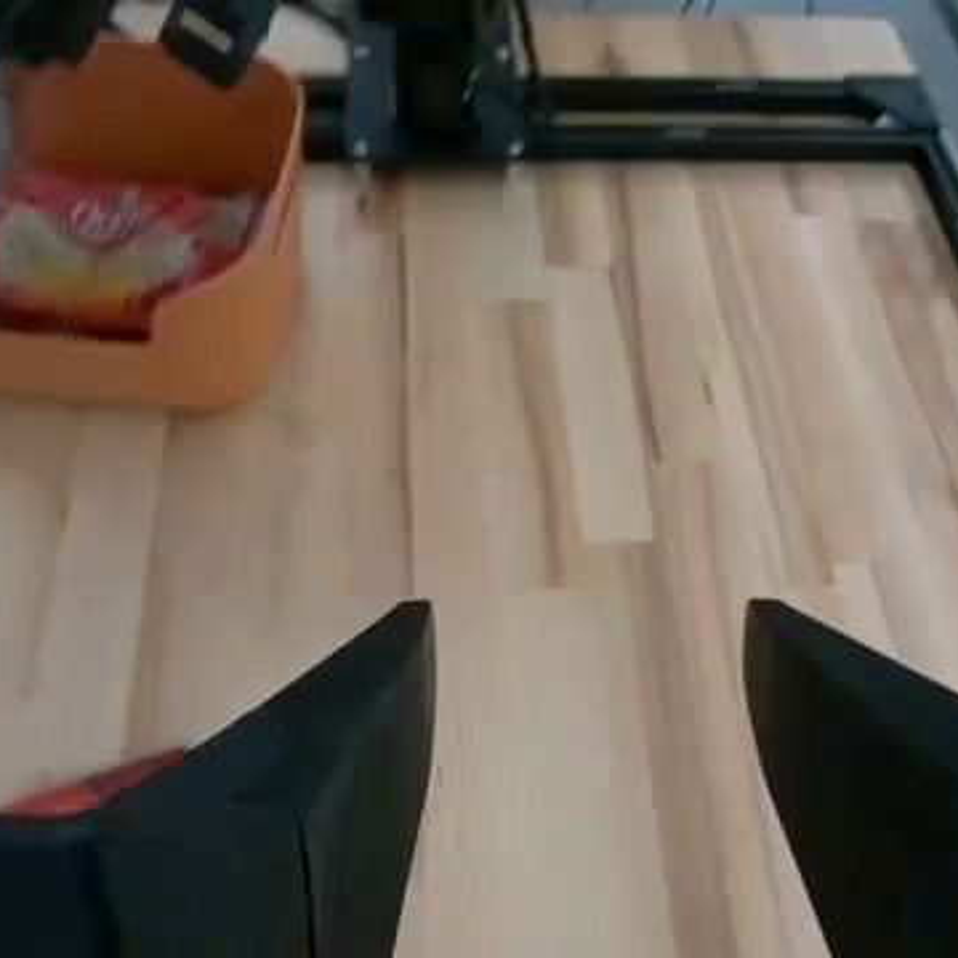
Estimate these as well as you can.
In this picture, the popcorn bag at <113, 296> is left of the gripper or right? Left.
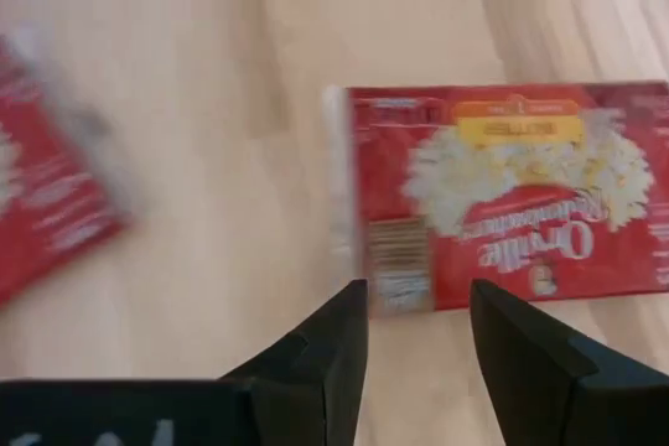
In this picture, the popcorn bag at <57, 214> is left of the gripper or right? Left.
